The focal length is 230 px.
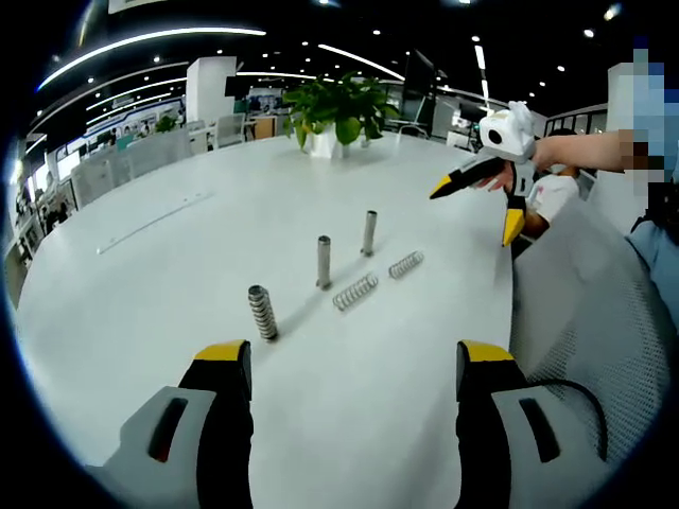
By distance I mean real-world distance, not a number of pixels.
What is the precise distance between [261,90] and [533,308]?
6.98 m

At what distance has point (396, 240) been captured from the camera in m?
0.32

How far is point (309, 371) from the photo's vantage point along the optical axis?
156mm

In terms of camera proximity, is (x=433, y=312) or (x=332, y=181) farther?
(x=332, y=181)

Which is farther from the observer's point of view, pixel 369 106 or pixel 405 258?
pixel 369 106

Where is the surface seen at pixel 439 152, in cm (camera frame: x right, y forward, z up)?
(52.1, 112.8, 54.8)

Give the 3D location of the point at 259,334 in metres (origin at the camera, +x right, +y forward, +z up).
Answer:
(-0.079, 0.178, -0.077)

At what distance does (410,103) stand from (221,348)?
194.9 cm

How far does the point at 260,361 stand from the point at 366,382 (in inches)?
3.42

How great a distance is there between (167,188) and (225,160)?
0.878 feet

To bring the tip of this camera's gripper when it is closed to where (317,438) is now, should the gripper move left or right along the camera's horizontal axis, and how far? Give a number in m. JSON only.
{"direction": "left", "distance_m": 0.025}

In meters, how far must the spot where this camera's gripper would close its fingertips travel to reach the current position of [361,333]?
0.08

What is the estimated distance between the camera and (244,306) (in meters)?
0.20

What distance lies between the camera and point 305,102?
1.919ft

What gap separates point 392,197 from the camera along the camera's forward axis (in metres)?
0.45

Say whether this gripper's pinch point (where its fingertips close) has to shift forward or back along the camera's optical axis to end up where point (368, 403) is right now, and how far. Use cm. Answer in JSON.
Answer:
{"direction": "forward", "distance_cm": 2.1}

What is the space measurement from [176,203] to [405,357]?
521 mm

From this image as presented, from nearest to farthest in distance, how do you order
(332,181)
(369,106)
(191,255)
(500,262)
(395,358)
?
(395,358), (191,255), (500,262), (332,181), (369,106)

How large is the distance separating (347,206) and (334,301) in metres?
0.23

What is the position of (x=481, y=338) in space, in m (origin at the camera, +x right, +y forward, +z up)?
(0.133, 0.184, -0.091)

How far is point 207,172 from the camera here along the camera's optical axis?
22.41 inches

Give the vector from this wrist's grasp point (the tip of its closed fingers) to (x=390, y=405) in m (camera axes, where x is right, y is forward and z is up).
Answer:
(0.028, 0.020, -0.059)

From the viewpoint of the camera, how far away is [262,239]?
29.8 centimetres

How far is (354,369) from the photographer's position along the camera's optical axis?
161mm

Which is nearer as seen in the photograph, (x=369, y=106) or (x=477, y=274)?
(x=477, y=274)

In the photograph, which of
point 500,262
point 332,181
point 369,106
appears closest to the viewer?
point 500,262

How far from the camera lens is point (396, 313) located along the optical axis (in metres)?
0.21
